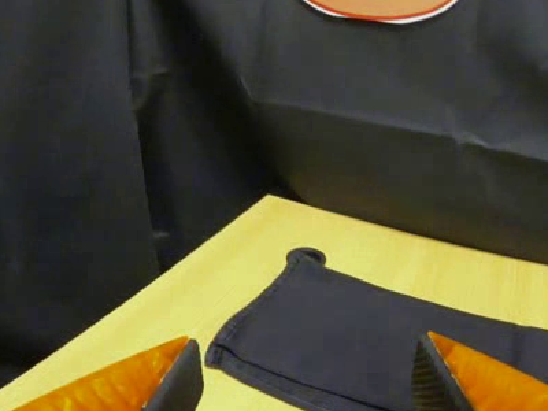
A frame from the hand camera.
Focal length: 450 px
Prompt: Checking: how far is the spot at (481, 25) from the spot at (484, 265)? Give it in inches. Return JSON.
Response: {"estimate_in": 15.1}

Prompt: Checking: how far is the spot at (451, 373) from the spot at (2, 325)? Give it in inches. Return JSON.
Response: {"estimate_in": 36.8}

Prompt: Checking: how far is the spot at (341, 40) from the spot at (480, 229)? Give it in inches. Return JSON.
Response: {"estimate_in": 14.6}

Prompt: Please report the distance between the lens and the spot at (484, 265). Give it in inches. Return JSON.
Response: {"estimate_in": 23.0}

